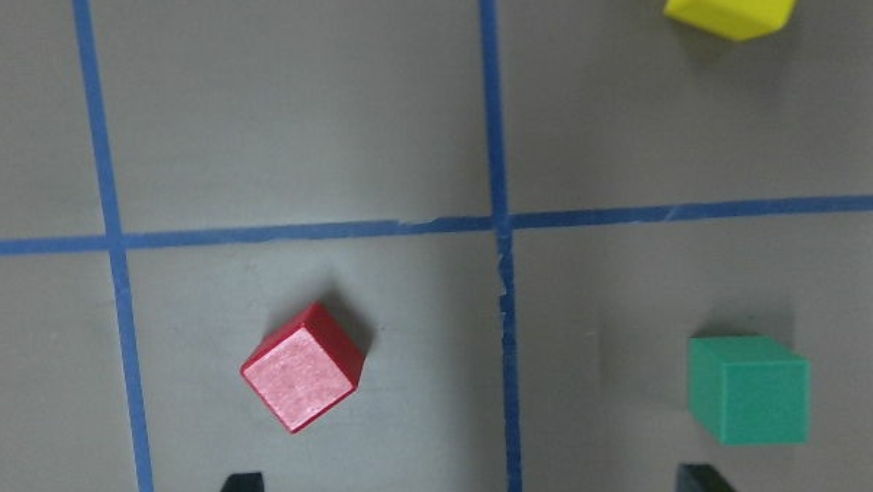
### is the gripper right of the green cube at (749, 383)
no

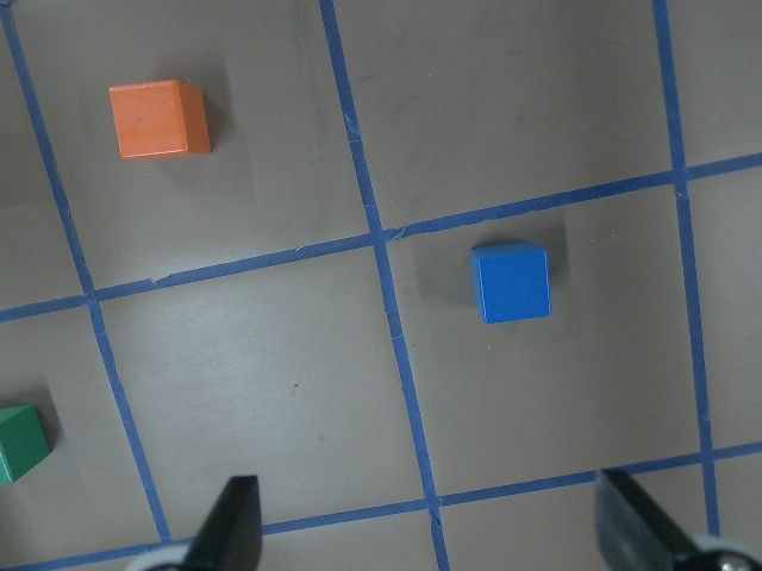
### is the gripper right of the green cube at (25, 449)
yes

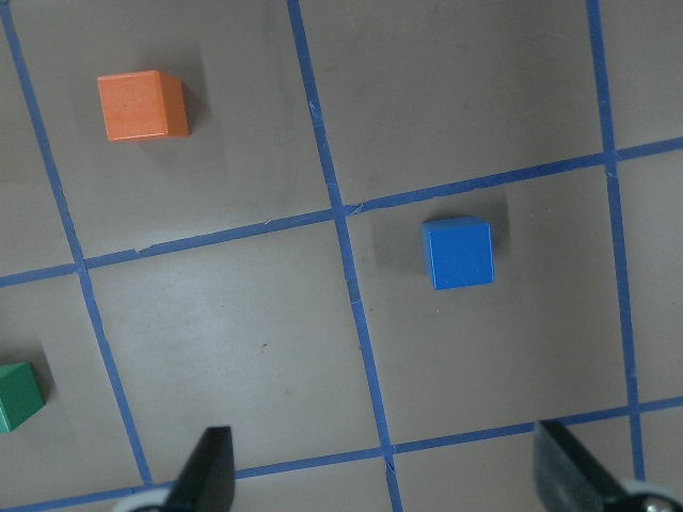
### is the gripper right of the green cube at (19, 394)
yes

